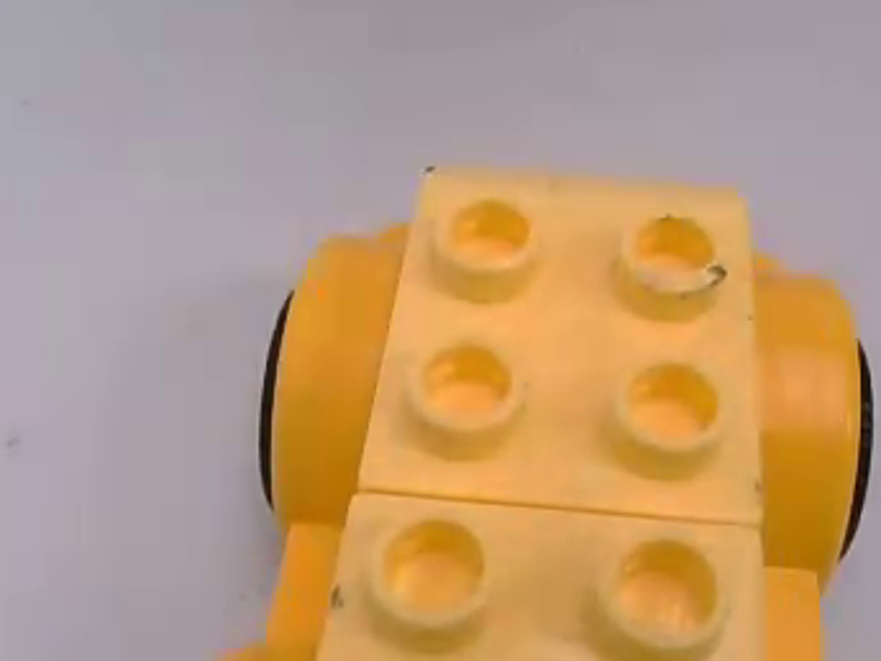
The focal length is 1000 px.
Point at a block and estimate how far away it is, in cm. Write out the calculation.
Location: (569, 352)
Endpoints: (390, 326), (753, 359)
Apparent size = √((753 − 390)² + (359 − 326)²) = 364 px
Physical size ≈ 3.1 cm
Distance from the camera = focal length × physical size / apparent size = 1000 × 3.1 / 364 = 8.5 cm
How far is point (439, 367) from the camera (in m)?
0.082
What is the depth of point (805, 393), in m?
0.093
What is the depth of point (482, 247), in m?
0.090
